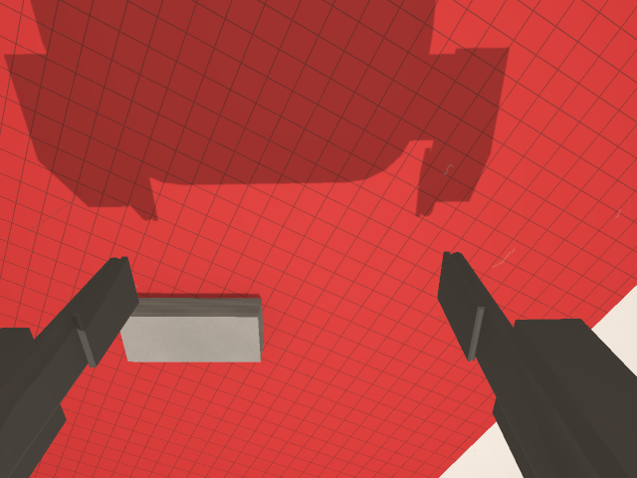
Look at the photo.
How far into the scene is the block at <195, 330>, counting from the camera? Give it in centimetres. Roughly 18.2 centimetres.
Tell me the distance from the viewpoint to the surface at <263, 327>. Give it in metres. The depth is 0.200 metres.
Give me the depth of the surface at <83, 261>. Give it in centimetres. That's 18.2 centimetres.
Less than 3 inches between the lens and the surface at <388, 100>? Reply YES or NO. NO
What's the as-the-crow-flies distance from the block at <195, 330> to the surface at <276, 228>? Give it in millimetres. roughly 59 millimetres
